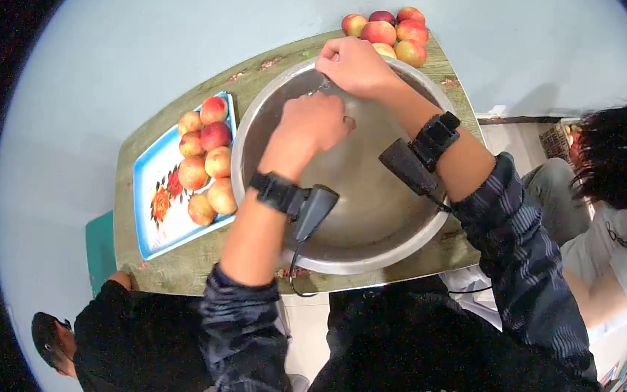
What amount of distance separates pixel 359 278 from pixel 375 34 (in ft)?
1.608

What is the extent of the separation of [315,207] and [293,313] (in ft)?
3.598

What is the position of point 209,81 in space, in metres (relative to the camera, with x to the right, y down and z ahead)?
(-0.316, -0.339, 0.565)

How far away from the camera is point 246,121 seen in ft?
1.175

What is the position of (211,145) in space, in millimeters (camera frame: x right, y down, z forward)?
(-228, -113, 462)

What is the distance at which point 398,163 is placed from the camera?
9.58 inches

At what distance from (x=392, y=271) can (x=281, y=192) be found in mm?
233

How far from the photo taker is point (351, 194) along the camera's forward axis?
367mm

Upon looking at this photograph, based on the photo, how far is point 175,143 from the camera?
55.3cm

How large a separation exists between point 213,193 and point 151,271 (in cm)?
37.2

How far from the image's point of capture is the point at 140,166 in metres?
0.555

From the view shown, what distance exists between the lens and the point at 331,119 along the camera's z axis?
27.5 centimetres

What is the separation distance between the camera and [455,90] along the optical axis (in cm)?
36.5

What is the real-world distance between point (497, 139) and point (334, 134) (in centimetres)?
121.4

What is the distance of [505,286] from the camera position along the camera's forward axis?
167 mm

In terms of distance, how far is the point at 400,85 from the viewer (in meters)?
0.239

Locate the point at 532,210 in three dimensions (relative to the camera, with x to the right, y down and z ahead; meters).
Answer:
(0.239, 0.011, 0.163)

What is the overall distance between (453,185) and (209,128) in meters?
0.482
